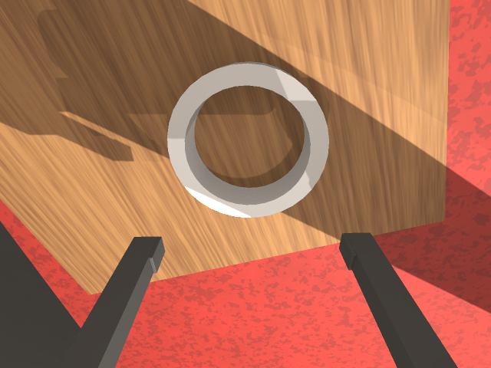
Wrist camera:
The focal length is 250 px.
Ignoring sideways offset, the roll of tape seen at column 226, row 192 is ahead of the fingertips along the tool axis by 5.3 centimetres.
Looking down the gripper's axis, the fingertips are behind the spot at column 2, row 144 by 7.6 centimetres.
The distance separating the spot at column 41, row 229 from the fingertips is 20.8 centimetres.
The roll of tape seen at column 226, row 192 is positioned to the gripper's left.
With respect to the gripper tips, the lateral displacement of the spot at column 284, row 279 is 3.3 centimetres right.
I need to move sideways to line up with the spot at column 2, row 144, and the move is 18.4 centimetres left.
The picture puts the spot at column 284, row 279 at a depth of 23.5 centimetres.
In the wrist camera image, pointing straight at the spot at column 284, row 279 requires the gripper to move down.
